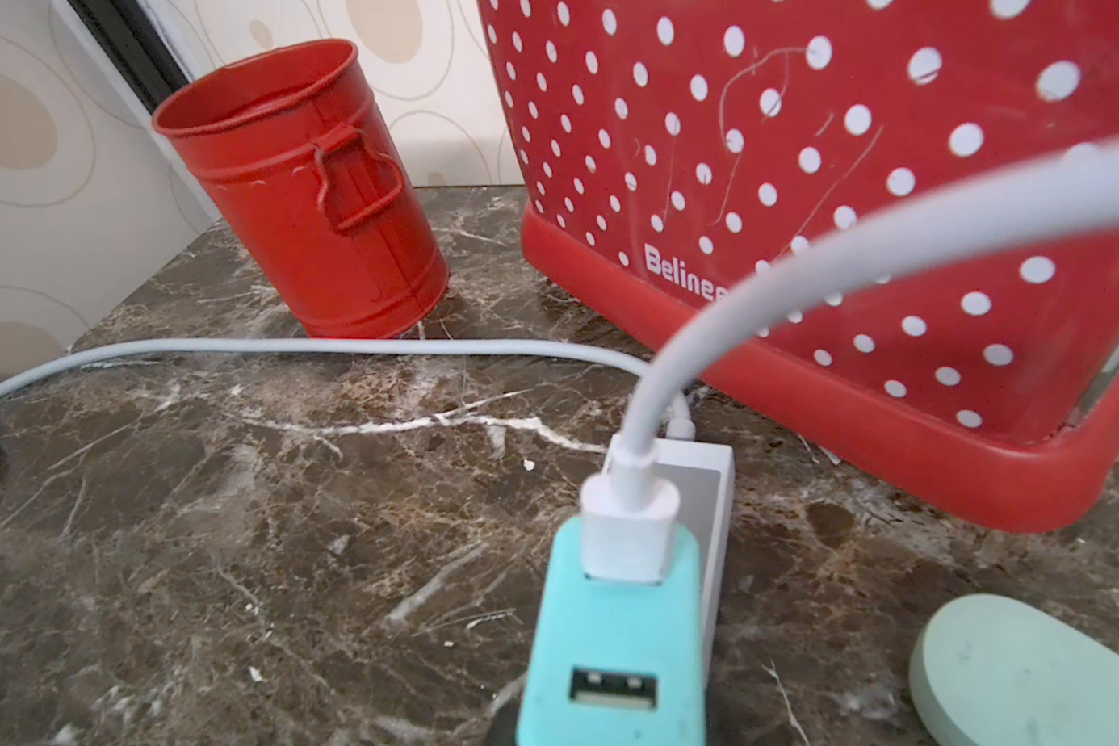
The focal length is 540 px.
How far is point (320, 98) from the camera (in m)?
0.235
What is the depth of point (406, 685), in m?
0.184
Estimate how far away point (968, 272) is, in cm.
13.2
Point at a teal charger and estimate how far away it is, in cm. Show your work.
Position in the image: (614, 694)
Opposite edges: (525, 682), (703, 696)
Size in pixels = √((703 - 525)² + (696 - 682)²) = 179 px
Real size ≈ 2.5 cm
Depth = focal length · real size / size in pixels = 540 · 2.5 / 179 = 7.5 cm
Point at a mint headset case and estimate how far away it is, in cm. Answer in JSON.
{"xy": [1062, 736], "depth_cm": 12.5}
